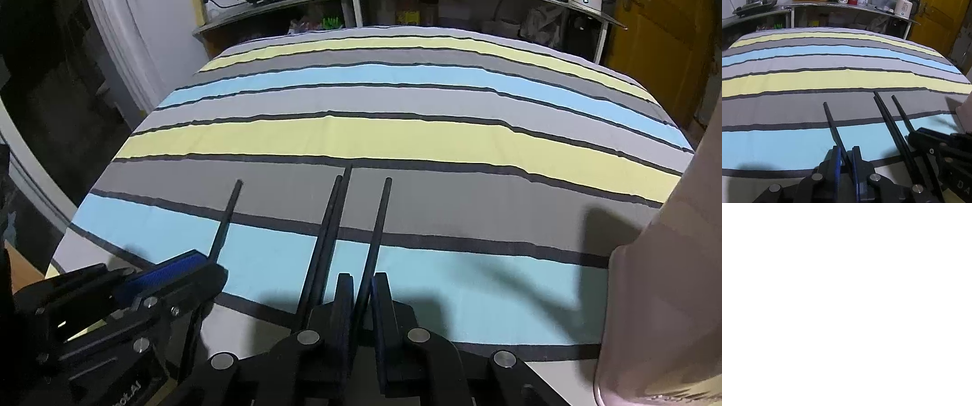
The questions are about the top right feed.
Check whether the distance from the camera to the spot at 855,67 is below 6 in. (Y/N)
N
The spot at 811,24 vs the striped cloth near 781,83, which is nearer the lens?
the striped cloth near 781,83
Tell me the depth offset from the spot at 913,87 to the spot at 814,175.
about -5.7 in
